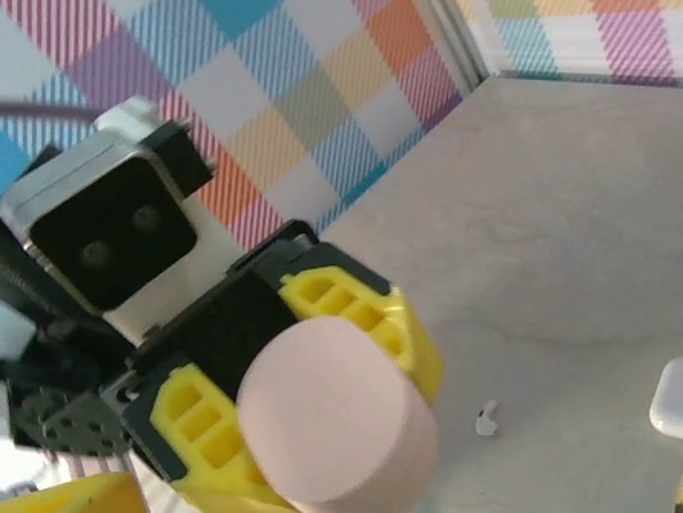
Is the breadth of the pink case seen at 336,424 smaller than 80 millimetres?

Yes

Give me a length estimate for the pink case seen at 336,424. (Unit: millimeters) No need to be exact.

About 57 millimetres

